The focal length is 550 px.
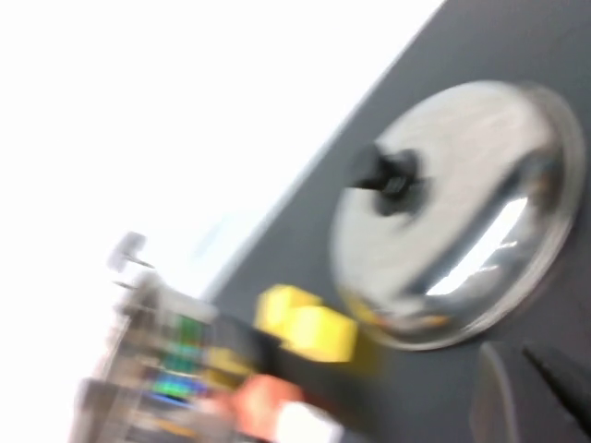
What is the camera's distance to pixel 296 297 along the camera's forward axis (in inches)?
19.47

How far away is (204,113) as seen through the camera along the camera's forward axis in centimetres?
66.3

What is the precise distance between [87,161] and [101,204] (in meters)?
0.063

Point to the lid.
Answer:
(452, 211)

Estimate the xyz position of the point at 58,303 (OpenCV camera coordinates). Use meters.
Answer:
(-0.330, 0.109, 0.808)

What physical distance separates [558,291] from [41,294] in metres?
0.698

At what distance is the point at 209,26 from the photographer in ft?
1.987

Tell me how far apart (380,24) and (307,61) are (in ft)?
0.295

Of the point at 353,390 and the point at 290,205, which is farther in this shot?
the point at 290,205

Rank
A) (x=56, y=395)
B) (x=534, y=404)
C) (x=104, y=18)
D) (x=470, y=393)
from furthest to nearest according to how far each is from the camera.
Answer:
(x=56, y=395)
(x=104, y=18)
(x=470, y=393)
(x=534, y=404)

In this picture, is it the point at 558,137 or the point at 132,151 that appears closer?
the point at 558,137

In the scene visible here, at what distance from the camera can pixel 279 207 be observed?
71.1 centimetres

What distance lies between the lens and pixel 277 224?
2.266 feet

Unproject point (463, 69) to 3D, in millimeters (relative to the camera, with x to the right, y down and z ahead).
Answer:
(158, -143, 505)

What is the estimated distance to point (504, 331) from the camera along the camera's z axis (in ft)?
1.074

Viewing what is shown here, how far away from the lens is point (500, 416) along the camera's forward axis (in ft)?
0.313

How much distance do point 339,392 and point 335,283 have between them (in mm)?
122

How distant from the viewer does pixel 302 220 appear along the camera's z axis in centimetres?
64.4
